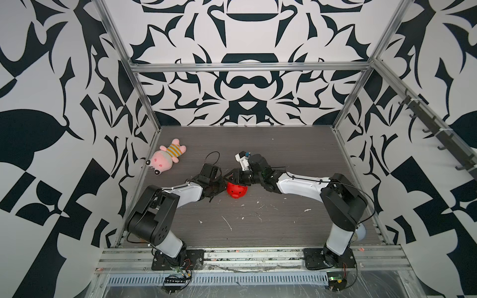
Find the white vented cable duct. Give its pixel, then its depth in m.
(199, 278), 0.716 m
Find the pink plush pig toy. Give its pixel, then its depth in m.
(163, 159), 0.977 m
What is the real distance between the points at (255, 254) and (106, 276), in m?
0.577
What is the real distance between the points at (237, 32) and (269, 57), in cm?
20.3
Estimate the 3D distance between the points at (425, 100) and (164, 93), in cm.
118.1
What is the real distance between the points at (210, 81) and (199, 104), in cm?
18.4
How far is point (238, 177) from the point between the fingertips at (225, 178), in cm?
11.0
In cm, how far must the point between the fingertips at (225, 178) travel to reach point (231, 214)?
17.8
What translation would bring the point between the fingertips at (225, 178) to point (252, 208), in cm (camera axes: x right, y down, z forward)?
12.4, 14.8, 4.2
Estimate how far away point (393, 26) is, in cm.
79.9
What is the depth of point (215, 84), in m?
1.048
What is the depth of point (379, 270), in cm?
73.8
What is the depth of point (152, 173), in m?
0.988
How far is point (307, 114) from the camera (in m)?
1.201
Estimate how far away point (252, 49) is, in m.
0.897
